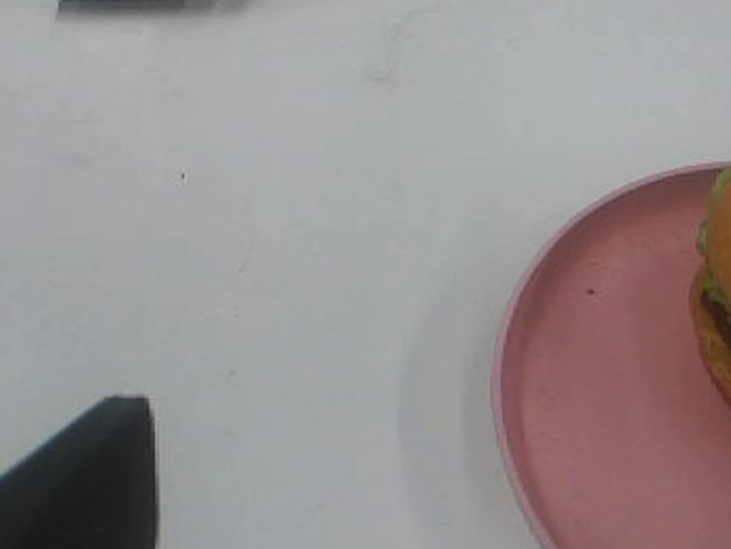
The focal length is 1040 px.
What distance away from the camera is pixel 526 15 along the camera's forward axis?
502 mm

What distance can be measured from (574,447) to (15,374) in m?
0.209

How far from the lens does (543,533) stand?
32.9 cm

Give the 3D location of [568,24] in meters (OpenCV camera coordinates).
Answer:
(0.099, -0.122, 0.496)

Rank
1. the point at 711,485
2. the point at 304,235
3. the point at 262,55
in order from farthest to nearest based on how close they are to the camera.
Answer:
1. the point at 262,55
2. the point at 304,235
3. the point at 711,485

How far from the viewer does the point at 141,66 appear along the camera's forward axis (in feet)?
1.659

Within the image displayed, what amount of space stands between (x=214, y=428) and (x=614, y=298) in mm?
155

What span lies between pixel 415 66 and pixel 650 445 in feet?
0.711

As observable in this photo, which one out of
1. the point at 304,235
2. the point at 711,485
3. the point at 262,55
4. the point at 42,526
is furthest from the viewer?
the point at 262,55

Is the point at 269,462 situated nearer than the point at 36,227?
Yes

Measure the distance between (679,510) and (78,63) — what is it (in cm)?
34.2

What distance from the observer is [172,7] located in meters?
0.529

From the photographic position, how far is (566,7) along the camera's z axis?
0.503 m

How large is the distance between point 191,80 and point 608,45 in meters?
0.198

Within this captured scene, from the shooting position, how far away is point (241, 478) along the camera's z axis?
0.375 meters

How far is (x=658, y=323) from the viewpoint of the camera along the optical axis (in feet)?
1.266

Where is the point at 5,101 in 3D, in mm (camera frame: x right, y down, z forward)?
(-166, -81, 499)

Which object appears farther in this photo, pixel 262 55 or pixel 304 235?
pixel 262 55

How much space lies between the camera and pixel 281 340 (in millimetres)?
407

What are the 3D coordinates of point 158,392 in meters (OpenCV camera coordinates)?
(-0.076, 0.043, 0.399)

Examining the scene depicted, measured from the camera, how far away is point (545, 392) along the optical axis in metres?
0.375

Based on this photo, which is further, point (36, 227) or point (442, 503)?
point (36, 227)

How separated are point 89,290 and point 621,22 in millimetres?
274
